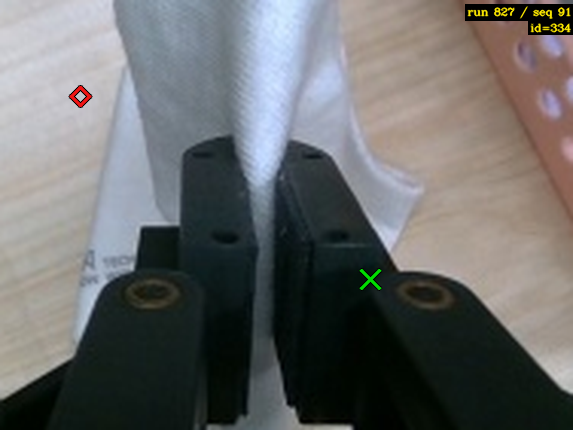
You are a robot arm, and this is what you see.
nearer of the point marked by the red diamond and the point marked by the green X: point marked by the green X
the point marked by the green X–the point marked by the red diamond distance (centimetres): 14.8
